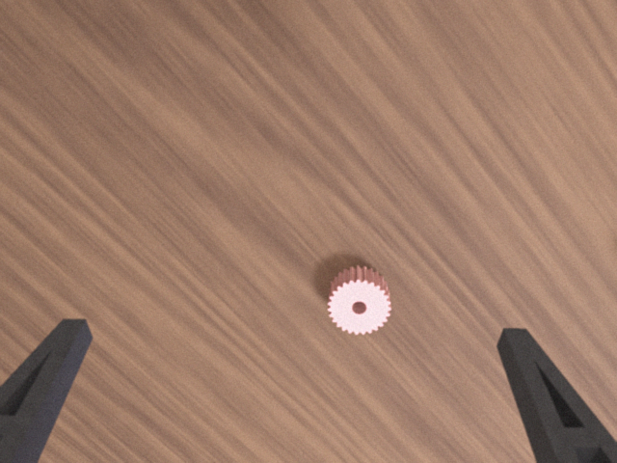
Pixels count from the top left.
camera depth of point [135, 288]:
21.8 centimeters
camera depth of the gear located at [362, 290]:
19.4 centimeters
camera depth of point [306, 63]:
17.6 centimeters
camera depth of point [584, 223]:
18.9 centimeters
camera depth of point [517, 55]:
16.9 centimeters
camera depth of point [222, 226]:
20.3 centimeters
point [569, 156] to the gear located at [362, 290] dist:
9.2 centimeters
